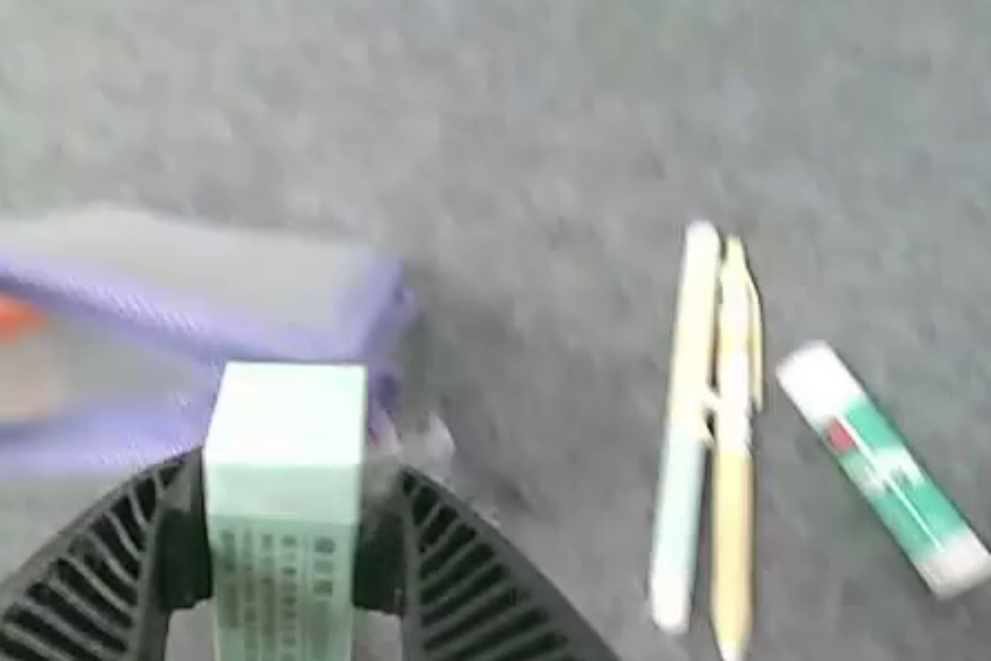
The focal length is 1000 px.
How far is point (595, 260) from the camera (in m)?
0.376
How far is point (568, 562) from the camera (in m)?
0.331
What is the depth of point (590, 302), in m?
0.369
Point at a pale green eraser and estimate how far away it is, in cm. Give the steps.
Pixel: (282, 566)
Edge pixels: (211, 568), (352, 577)
Size in pixels = sqrt((352 - 211)^2 + (577 - 568)^2) = 141 px
Real size ≈ 1.8 cm
Depth = focal length * real size / size in pixels = 1000 * 1.8 / 141 = 12.8 cm
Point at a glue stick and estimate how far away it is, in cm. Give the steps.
Pixel: (887, 466)
Edge pixels: (859, 488), (910, 450)
Size in pixels = sqrt((910 - 859)^2 + (488 - 450)^2) = 64 px
Real size ≈ 1.9 cm
Depth = focal length * real size / size in pixels = 1000 * 1.9 / 64 = 29.7 cm
